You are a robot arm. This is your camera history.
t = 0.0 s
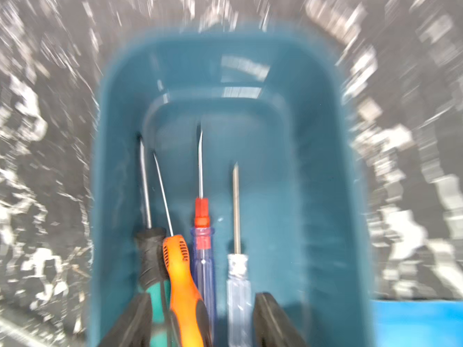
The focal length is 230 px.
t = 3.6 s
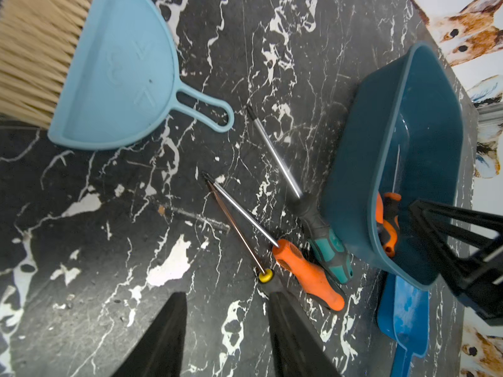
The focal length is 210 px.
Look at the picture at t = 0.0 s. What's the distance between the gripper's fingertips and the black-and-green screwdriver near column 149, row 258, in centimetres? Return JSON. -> {"answer_cm": 9.2}
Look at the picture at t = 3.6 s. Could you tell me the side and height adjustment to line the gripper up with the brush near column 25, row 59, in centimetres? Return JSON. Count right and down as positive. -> {"right_cm": -12.0, "down_cm": -9.4}
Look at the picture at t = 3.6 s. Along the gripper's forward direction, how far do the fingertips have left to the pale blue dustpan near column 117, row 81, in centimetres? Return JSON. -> {"answer_cm": 9.9}
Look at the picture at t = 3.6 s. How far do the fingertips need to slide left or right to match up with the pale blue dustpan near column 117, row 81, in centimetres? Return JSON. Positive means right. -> {"right_cm": -7.8}
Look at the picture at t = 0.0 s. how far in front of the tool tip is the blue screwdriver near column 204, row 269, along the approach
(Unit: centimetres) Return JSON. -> {"answer_cm": 7.2}
